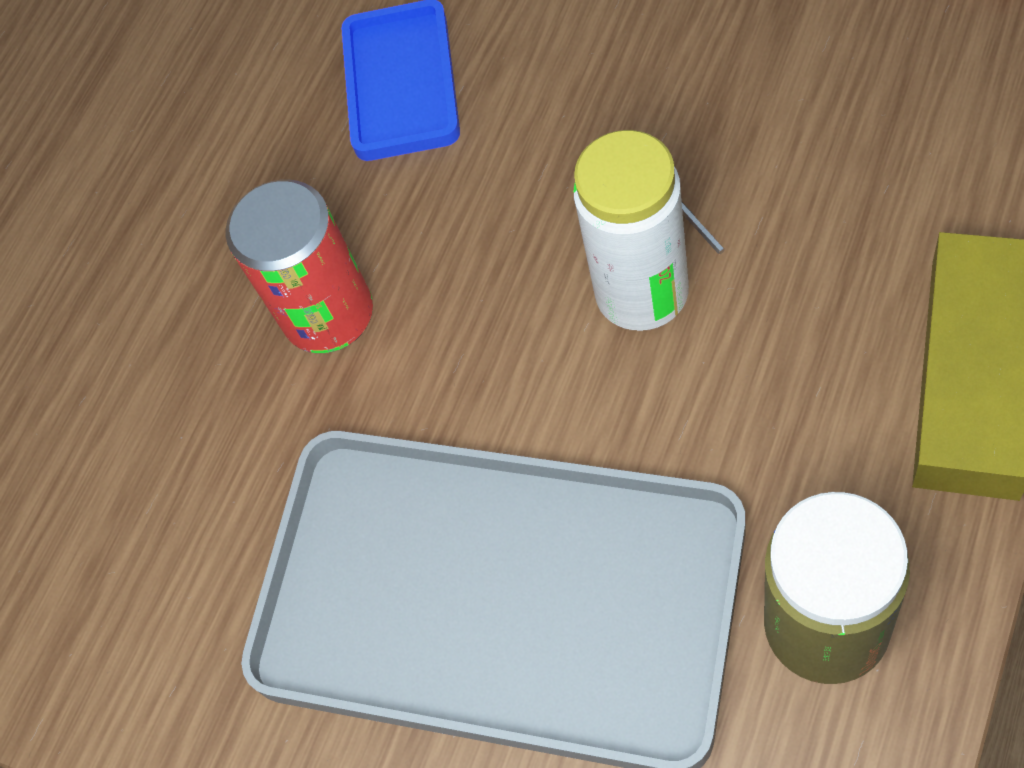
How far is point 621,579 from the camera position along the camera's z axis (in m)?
0.859

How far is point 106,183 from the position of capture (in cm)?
105.6

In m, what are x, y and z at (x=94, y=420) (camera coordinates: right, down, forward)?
(-0.288, 0.025, 0.969)

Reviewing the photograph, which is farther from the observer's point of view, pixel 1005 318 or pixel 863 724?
pixel 1005 318

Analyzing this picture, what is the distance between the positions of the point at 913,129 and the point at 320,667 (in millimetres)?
537

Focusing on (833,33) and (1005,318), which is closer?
(1005,318)

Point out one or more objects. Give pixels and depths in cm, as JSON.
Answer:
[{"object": "can", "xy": [300, 265], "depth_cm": 86.0}, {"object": "tray", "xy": [502, 599], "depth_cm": 86.6}]

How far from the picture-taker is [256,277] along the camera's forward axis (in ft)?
2.861

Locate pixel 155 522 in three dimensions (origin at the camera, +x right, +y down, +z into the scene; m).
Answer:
(-0.236, 0.092, 0.929)

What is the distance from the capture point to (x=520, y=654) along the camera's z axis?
2.786 feet

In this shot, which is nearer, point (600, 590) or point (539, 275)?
point (600, 590)

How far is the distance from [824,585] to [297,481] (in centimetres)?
35.5

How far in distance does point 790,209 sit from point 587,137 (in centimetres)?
15.6

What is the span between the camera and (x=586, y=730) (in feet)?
2.702

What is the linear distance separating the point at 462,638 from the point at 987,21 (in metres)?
0.569

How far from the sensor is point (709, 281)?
941 mm

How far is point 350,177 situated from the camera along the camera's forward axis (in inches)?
40.30

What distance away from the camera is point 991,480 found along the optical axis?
0.825 metres
